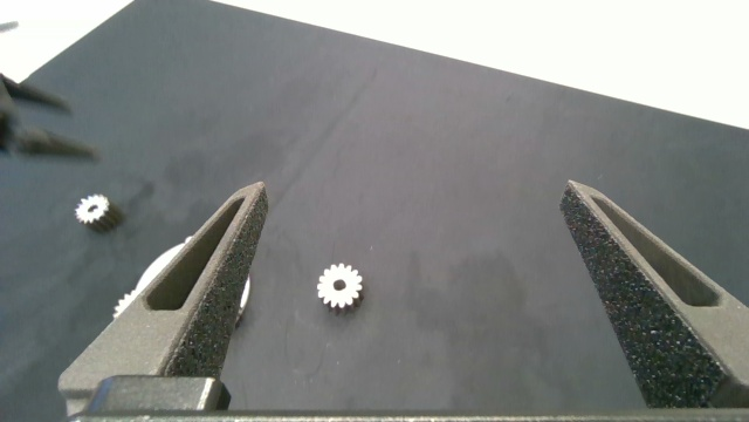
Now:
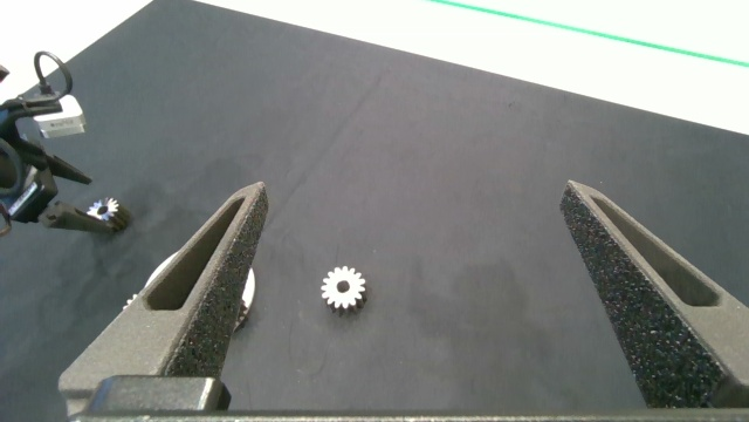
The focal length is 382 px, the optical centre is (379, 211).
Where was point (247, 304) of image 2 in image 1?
[242, 303]
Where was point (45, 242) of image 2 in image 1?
[33, 240]
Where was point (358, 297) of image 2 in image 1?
[355, 295]
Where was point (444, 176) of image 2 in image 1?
[441, 171]
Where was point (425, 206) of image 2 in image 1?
[422, 202]
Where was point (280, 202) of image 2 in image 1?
[274, 199]
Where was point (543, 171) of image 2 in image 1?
[542, 166]
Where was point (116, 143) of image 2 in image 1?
[106, 139]
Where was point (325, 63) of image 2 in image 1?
[320, 57]
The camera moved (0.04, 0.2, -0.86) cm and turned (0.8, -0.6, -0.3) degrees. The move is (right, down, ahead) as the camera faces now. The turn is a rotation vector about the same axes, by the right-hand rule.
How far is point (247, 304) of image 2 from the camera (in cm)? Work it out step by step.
Match in image 1: (242, 303)
Lens distortion: small
Without the rotation = (242, 303) rotated by (-0.8, 0.6, 0.3) degrees = (246, 308)
Disparity in y = 308 - 304 = 4 px, too small to triangulate
Depth by eye ≈ 46.0 cm
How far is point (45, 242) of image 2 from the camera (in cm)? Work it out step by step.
Match in image 1: (33, 240)
Lens distortion: small
Without the rotation = (33, 240) rotated by (-0.8, 0.6, 0.3) degrees = (40, 243)
Disparity in x = 40 - 45 = -5 px, too small to triangulate
Depth by eye ≈ 53.0 cm
